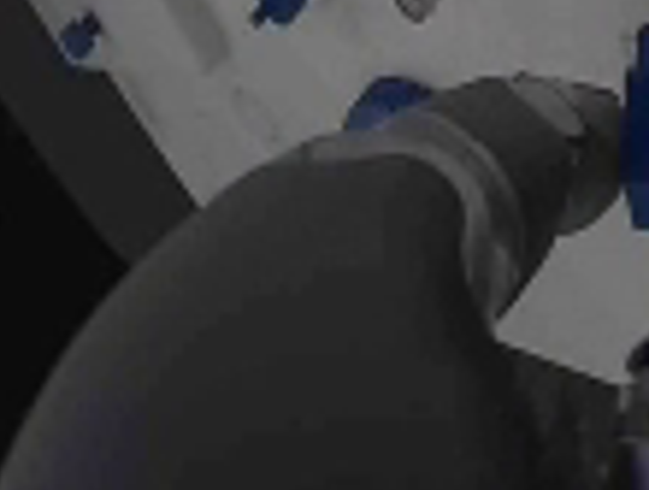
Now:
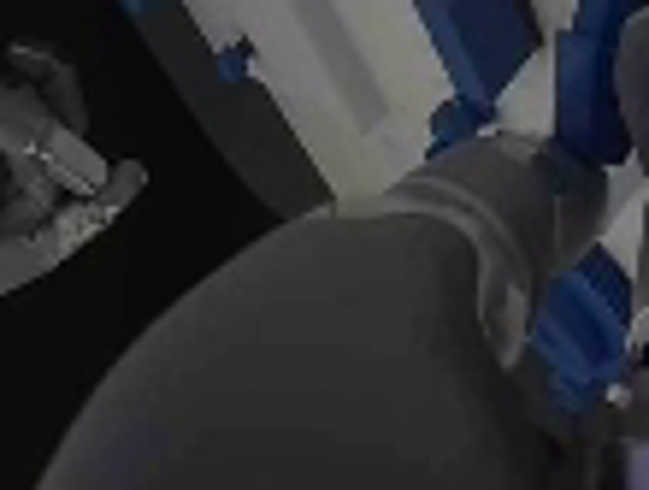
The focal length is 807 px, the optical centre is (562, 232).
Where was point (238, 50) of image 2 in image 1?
[82, 29]
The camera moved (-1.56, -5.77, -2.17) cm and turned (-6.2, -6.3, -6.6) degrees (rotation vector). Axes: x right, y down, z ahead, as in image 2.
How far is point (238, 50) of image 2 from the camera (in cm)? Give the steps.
In image 1: (82, 29)
Lens distortion: too large to triangulate
Depth by eye ≈ 31.3 cm
